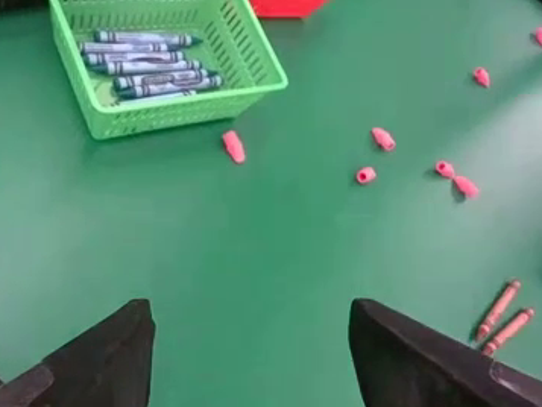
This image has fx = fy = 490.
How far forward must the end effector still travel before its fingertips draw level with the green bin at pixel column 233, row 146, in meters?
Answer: 0.301
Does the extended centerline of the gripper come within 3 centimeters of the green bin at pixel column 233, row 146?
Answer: Yes.
